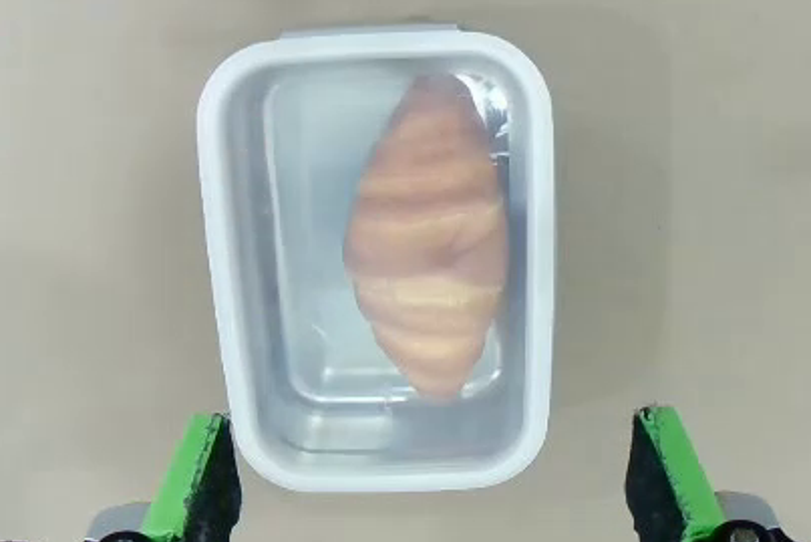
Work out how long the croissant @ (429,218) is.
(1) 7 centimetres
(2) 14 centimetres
(2)
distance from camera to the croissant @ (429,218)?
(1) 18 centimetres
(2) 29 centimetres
(2)
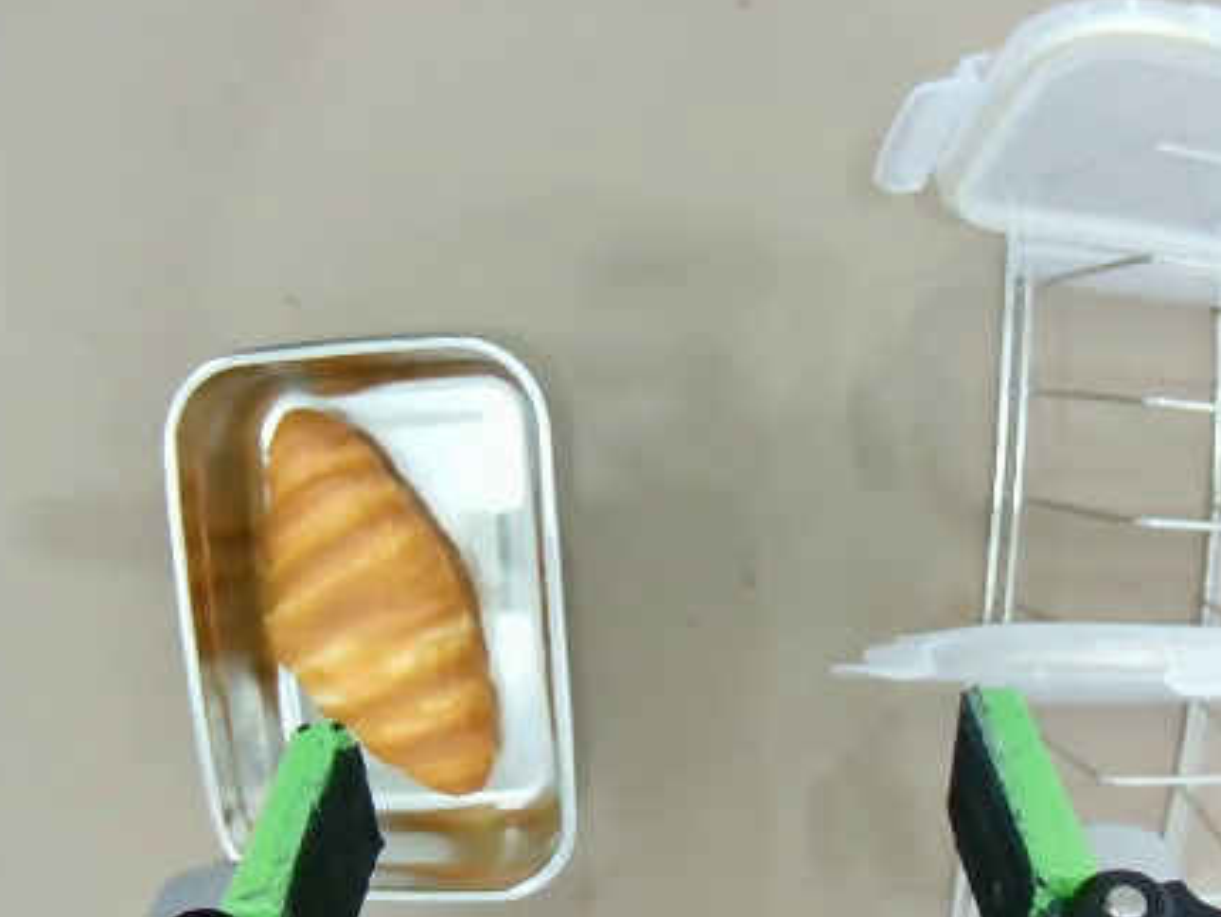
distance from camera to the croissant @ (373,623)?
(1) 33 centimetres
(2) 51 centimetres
(1)
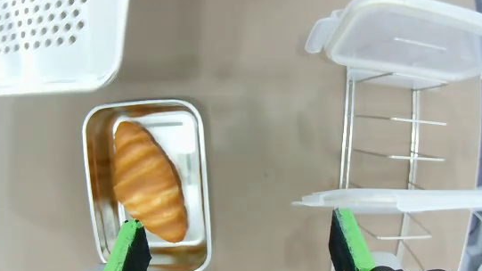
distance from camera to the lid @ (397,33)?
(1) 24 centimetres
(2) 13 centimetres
(1)
